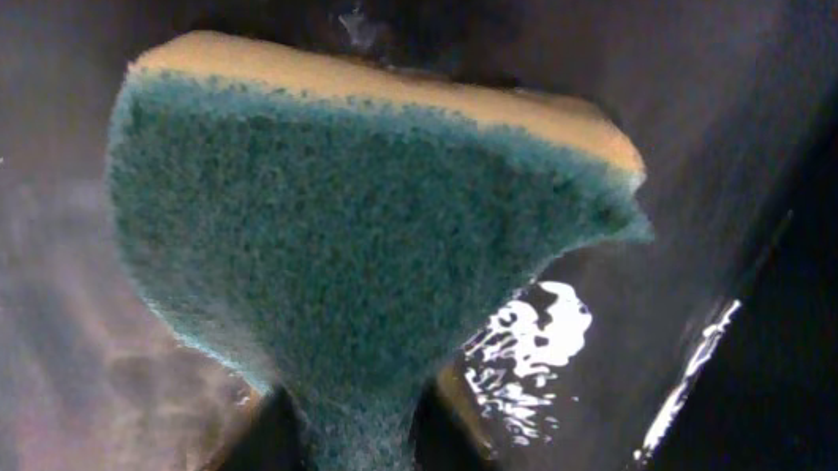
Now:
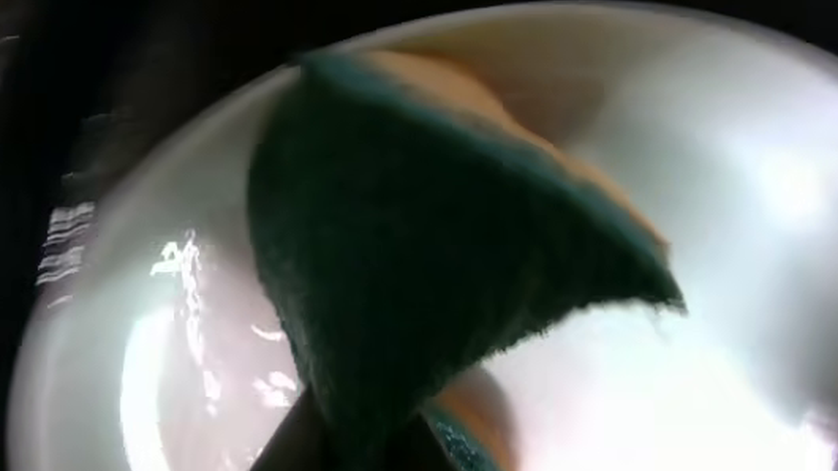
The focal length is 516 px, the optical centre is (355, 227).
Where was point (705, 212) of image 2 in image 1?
out of view
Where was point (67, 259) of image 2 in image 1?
out of view
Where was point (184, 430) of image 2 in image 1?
out of view
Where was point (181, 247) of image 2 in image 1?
out of view
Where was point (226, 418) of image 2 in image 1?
out of view
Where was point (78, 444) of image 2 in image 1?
out of view
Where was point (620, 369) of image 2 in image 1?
out of view
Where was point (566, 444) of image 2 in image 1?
out of view
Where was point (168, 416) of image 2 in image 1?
out of view
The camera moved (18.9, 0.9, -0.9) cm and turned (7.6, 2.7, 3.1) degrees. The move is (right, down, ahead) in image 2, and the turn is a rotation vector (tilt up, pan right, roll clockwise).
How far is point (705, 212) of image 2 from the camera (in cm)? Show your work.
Same point in image 1: out of view, so can't triangulate
Depth by eye ≈ 10.8 cm
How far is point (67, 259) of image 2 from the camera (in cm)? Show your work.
Same point in image 1: out of view, so can't triangulate
Depth by eye ≈ 11.1 cm
